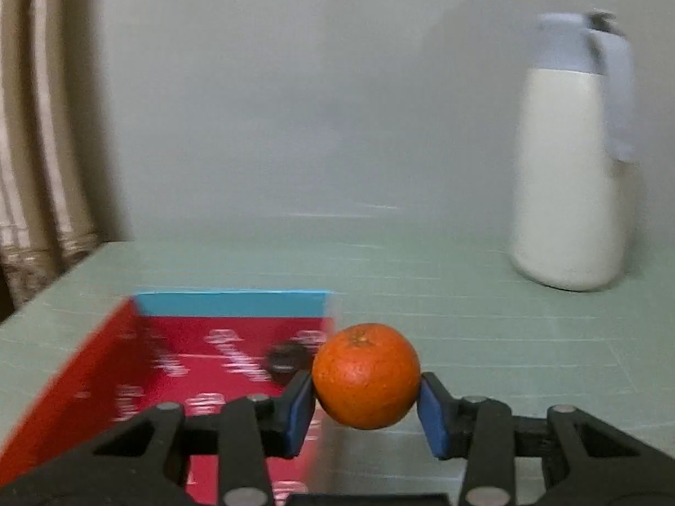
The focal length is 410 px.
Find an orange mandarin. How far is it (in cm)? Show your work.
Pixel: (365, 376)
Endpoints: (354, 325), (380, 429)
Span in the image = √((380 - 354)² + (429 - 325)²) = 107 px
True span ≈ 3.5 cm
Distance from the camera = focal length · true span / span in the image = 410 · 3.5 / 107 = 13.4 cm
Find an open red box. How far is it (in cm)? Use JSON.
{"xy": [103, 379], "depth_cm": 23.6}
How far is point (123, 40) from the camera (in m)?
0.466
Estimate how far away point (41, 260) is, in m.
0.494
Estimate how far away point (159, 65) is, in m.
0.481
